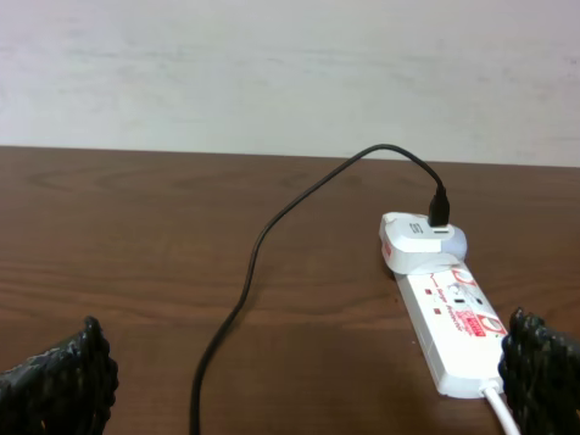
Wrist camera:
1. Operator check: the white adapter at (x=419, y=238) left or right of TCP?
right
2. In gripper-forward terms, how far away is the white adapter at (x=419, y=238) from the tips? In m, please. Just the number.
0.225
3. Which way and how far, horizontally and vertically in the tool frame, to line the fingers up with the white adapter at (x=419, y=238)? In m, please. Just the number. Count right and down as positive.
0.100, 0.083
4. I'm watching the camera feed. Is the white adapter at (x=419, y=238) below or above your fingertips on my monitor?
above
